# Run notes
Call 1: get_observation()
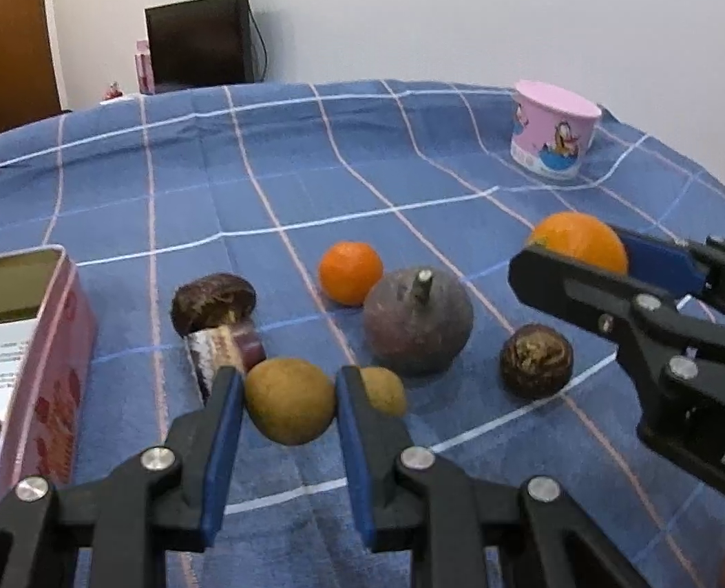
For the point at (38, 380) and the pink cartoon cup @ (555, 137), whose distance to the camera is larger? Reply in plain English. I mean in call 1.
When the point at (38, 380) and the pink cartoon cup @ (555, 137) are compared by camera distance, the farther is the pink cartoon cup @ (555, 137).
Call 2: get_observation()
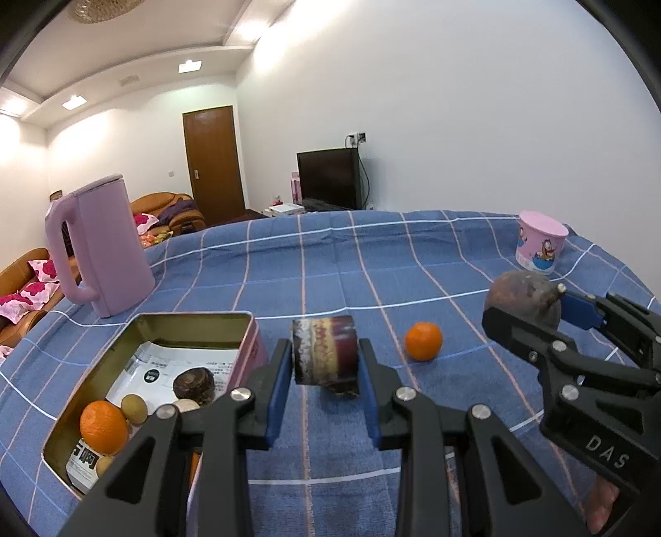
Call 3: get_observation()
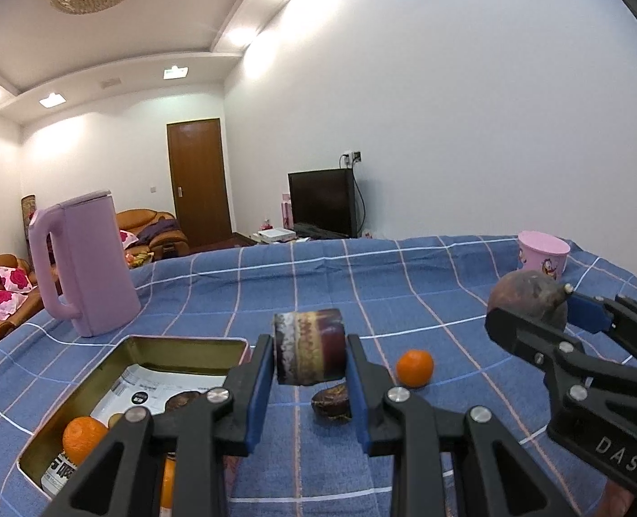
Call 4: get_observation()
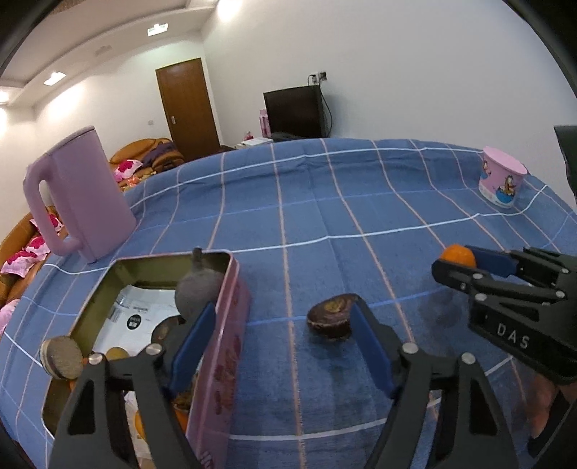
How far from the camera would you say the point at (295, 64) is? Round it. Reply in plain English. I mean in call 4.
The point at (295, 64) is at a depth of 138 centimeters.
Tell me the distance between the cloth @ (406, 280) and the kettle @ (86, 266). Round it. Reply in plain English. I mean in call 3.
The real-world distance between the cloth @ (406, 280) and the kettle @ (86, 266) is approximately 50 centimeters.
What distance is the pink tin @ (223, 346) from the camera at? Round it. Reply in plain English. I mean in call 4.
The distance from the camera to the pink tin @ (223, 346) is 12 centimeters.
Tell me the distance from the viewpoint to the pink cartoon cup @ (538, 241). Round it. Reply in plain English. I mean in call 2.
From where the picture was taken, the pink cartoon cup @ (538, 241) is about 29 centimeters away.
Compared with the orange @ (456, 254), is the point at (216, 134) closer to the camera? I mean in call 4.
nope
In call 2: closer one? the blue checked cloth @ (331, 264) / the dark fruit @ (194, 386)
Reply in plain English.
Of the blue checked cloth @ (331, 264) and the dark fruit @ (194, 386), the camera is closer to the dark fruit.
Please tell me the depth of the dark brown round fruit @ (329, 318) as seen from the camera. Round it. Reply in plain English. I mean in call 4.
In camera coordinates, the dark brown round fruit @ (329, 318) has a depth of 14 centimeters.
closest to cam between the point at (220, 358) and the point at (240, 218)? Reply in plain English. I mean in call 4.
Comparing the point at (220, 358) with the point at (240, 218), the nearer to the camera is the point at (220, 358).
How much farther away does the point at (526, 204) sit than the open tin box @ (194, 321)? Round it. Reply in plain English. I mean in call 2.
The depth of the point at (526, 204) exceeds that of the open tin box @ (194, 321) by 56 centimeters.
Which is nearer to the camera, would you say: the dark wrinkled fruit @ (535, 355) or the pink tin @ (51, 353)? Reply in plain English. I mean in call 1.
For the dark wrinkled fruit @ (535, 355) versus the pink tin @ (51, 353), closer to the camera is the pink tin.
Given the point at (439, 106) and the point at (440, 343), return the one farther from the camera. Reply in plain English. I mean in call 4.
Between the point at (440, 343) and the point at (439, 106), the one that lies farther from the camera is the point at (439, 106).
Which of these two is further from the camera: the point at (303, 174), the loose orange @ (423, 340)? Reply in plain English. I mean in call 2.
Checking the point at (303, 174) against the loose orange @ (423, 340), the farther from the camera turns out to be the point at (303, 174).
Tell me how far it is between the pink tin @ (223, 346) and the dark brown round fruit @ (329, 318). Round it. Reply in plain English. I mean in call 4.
The segment joining the pink tin @ (223, 346) and the dark brown round fruit @ (329, 318) has a length of 7 centimeters.
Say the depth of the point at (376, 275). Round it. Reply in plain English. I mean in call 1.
The photo places the point at (376, 275) at a depth of 22 centimeters.
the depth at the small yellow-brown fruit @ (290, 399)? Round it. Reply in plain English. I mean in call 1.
The photo places the small yellow-brown fruit @ (290, 399) at a depth of 11 centimeters.
